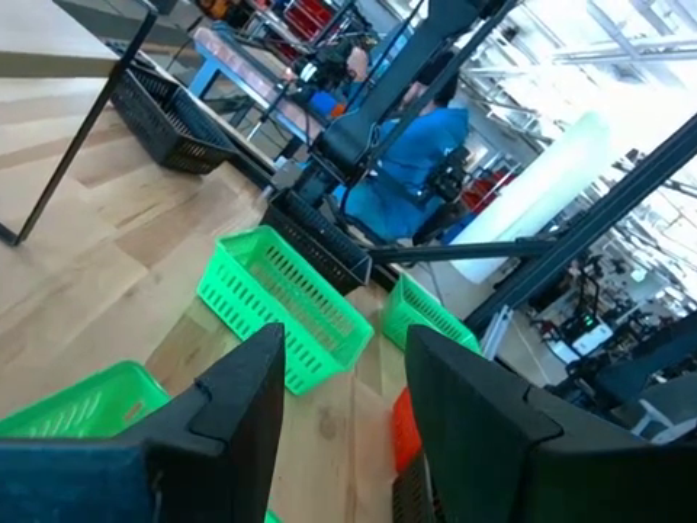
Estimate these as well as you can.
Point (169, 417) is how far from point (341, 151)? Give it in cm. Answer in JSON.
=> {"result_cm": 67.5}
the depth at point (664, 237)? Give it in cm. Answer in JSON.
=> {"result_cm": 385.5}
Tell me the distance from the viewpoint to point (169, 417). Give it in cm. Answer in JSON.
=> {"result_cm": 6.1}
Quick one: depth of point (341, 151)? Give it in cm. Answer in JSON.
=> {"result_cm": 71.0}
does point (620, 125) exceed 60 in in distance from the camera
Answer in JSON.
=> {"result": true}
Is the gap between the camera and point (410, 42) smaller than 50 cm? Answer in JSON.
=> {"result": false}
